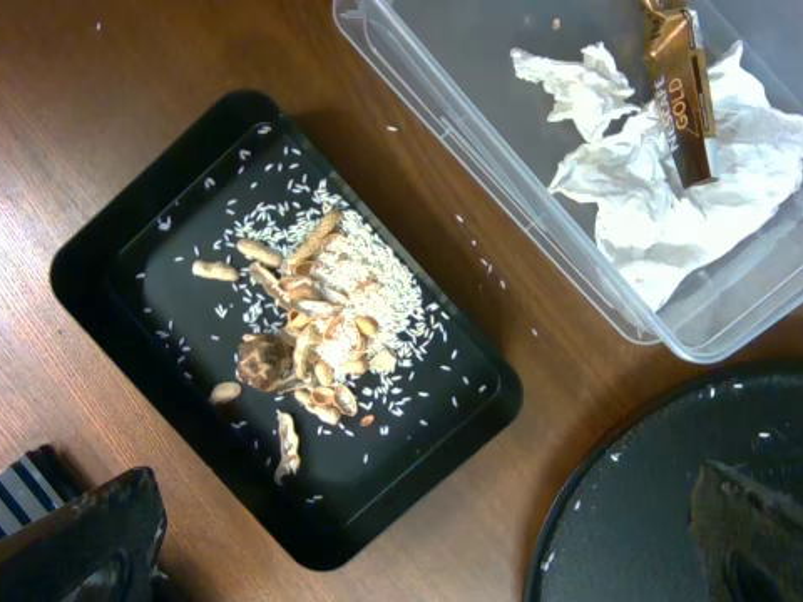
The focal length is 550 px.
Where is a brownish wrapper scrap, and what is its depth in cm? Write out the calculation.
Position in the image: (676, 67)
Edges: (655, 95), (707, 86)
Span in pixels = sqrt((707 - 655)^2 + (95 - 86)^2) = 53 px
Real span ≈ 3.3 cm
Distance = focal length * real span / span in pixels = 550 * 3.3 / 53 = 34.2 cm
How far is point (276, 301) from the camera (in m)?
0.365
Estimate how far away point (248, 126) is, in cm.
36.1
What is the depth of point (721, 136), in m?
0.343
